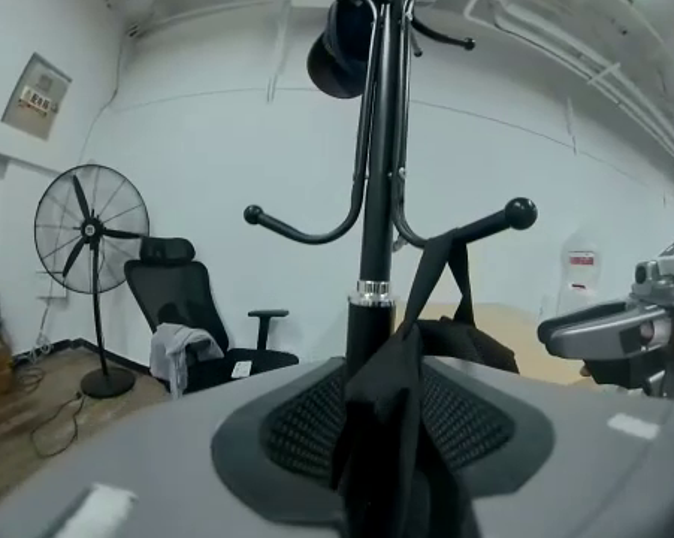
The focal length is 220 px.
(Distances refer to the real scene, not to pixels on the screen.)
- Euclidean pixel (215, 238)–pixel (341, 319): 0.89 m
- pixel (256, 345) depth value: 1.33 m
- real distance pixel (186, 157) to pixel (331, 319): 1.40 m
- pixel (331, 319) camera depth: 1.31 m
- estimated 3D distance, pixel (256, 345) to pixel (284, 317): 0.26 m
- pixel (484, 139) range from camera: 1.19 m
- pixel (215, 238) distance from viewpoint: 1.31 m
